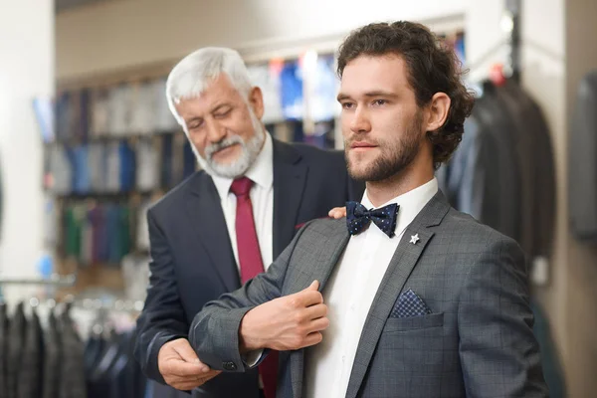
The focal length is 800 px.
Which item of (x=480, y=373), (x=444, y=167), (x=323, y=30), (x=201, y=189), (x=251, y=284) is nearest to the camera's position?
(x=480, y=373)

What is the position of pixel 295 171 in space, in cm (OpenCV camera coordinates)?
(-1, -7, 201)

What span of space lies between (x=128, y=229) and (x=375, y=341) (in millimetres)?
5289

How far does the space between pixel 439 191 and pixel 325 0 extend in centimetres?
403

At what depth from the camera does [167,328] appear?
6.22 ft

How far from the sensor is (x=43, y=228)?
169 inches

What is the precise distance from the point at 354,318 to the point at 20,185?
3212 millimetres

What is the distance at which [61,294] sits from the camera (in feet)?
17.8

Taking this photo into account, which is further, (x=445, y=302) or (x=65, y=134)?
(x=65, y=134)

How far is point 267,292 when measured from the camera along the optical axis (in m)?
1.58

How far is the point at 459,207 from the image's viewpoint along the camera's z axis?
12.9ft

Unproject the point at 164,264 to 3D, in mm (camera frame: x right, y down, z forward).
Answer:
(-331, 161, 1979)

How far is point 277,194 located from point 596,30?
9.36ft

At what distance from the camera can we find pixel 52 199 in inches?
259

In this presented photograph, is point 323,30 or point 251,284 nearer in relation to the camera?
point 251,284

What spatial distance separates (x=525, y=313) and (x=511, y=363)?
10 cm

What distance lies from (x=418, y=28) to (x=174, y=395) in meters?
1.16

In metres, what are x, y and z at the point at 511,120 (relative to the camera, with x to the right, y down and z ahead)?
(1.03, -0.38, 3.87)

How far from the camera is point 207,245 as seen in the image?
193 centimetres

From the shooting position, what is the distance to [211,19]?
19.6 ft

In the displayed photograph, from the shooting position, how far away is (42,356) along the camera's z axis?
3.14 meters

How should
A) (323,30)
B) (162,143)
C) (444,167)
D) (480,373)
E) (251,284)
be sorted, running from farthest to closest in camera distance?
(162,143) > (323,30) > (444,167) > (251,284) > (480,373)

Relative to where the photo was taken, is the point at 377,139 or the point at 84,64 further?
the point at 84,64
